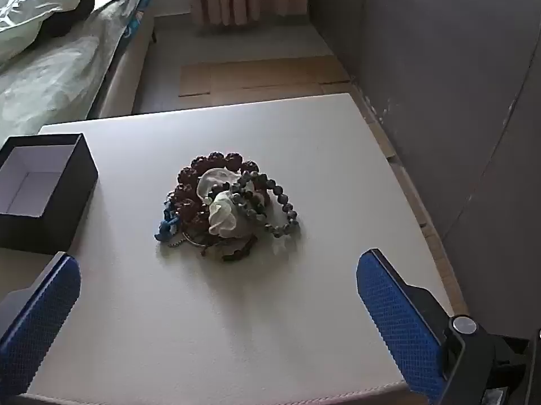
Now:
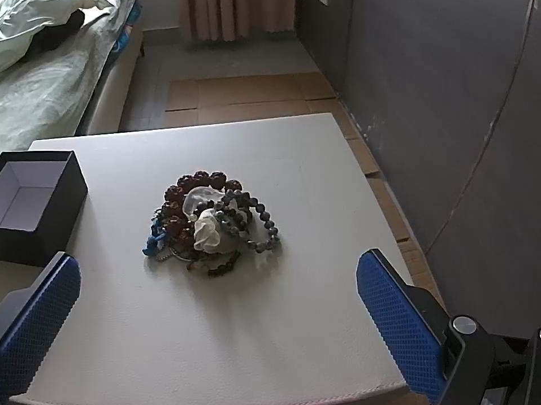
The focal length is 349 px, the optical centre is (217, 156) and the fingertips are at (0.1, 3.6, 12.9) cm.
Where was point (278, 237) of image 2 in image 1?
[297, 221]
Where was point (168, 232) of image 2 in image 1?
[181, 216]
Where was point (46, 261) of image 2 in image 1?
[47, 258]
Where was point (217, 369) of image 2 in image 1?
[231, 362]
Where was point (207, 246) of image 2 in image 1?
[223, 230]
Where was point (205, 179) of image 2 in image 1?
[220, 160]
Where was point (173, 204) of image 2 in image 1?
[186, 186]
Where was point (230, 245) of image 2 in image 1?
[246, 229]
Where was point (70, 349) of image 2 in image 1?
[77, 342]
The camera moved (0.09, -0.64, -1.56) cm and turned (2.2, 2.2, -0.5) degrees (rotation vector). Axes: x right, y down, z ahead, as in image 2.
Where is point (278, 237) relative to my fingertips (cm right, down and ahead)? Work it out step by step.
Match in image 1: (297, 221)
Lens distortion: small
Corrected for the turn = (297, 221) rotated by (-2.2, -2.2, 0.5) degrees = (283, 235)
Disparity in x = 283 - 278 = 5 px, too small to triangulate
Depth ≈ 32.6 cm
Right of the camera ≈ 5.9 cm
Down from the camera ≈ 7.9 cm
From the fingertips = (right, down, depth) - fingertips = (5.9, 7.9, 32.6) - (0.1, 3.6, 12.9) = (5.8, 4.3, 19.7) cm
Would the fingertips close on that exact spot? no
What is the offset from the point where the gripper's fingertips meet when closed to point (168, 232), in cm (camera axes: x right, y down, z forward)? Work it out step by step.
Match in image 1: (181, 216)
Lens distortion: small
Corrected for the turn = (181, 216) rotated by (-2.2, -2.2, 0.5) degrees = (166, 230)
Disparity in x = 166 - 168 = -2 px, too small to triangulate
Depth ≈ 31.6 cm
Right of the camera ≈ -4.5 cm
Down from the camera ≈ 7.1 cm
From the fingertips = (right, down, depth) - fingertips = (-4.5, 7.1, 31.6) - (0.1, 3.6, 12.9) = (-4.6, 3.5, 18.7) cm
Would the fingertips close on that exact spot? no
